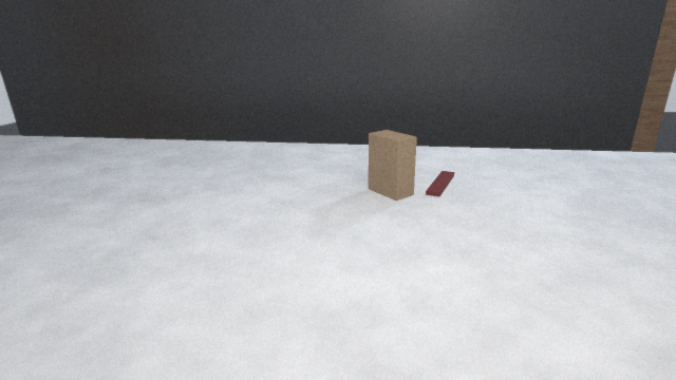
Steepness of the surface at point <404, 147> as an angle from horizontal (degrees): 90
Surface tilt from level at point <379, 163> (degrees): 90
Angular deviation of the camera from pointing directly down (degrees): 69
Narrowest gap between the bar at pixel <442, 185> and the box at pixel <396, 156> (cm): 1.5
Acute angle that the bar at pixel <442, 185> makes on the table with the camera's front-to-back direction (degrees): 27
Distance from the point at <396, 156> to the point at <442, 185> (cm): 9.0
